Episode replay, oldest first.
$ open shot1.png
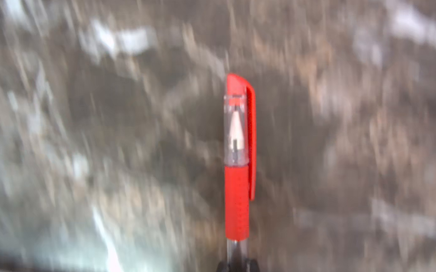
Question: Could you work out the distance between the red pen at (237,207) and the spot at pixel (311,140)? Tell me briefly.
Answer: Close to 44 millimetres.

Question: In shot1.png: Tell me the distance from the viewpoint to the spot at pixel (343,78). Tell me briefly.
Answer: Depth: 94 millimetres.

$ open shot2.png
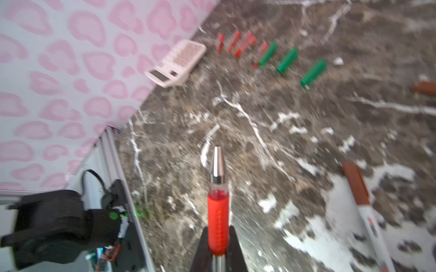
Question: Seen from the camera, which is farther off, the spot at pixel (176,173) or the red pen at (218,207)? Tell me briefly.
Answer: The spot at pixel (176,173), I'd say.

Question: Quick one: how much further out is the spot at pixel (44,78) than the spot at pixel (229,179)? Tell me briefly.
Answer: 133 millimetres farther.

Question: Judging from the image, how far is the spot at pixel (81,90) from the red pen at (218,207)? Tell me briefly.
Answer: I get 540 millimetres.

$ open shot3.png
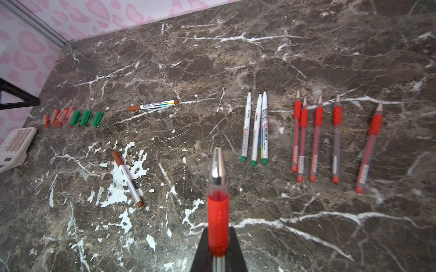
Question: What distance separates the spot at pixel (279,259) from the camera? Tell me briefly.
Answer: Maybe 213 millimetres.

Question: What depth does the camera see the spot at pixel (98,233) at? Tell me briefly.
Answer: Its depth is about 308 millimetres.

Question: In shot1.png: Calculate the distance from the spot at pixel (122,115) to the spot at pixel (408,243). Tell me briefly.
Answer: Around 145 millimetres.

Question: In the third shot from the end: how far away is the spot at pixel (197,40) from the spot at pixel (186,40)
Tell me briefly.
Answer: It's about 5 millimetres.

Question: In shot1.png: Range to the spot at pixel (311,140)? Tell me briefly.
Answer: It's about 96 millimetres away.

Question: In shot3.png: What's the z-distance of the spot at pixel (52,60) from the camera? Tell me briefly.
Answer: Roughly 640 millimetres from the viewpoint.

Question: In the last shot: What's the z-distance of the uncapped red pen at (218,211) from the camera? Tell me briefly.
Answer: Its depth is about 69 millimetres.

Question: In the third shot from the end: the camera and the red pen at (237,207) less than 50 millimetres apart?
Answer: Nope.

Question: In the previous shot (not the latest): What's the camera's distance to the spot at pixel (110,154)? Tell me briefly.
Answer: 440 millimetres.

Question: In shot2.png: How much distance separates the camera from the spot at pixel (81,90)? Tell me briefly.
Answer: Approximately 425 millimetres.

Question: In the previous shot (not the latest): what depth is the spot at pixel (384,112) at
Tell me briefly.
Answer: 176 millimetres from the camera.

